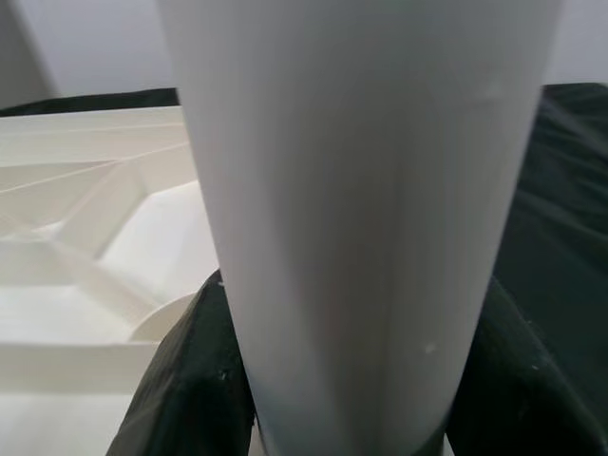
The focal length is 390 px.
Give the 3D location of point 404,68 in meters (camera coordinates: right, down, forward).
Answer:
(0.012, -0.018, 0.045)

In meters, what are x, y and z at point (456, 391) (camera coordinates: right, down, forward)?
(0.025, 0.028, 0.063)

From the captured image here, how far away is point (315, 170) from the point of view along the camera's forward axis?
0.166 ft

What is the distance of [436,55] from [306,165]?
0.020 m

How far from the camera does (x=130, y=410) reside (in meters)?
0.057

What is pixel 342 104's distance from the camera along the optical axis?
46 mm

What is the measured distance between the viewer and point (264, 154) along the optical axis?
51 mm

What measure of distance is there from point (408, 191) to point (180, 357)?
0.138ft

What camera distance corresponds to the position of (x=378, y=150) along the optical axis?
4.9cm

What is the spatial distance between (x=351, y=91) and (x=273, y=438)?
5.8 cm

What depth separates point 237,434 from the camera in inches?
2.39

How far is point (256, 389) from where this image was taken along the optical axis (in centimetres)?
6.4

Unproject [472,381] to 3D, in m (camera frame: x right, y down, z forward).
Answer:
(0.027, 0.025, 0.060)

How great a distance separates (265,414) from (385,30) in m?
0.060

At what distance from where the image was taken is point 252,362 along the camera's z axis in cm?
6.1

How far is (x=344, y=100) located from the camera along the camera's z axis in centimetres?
4.6
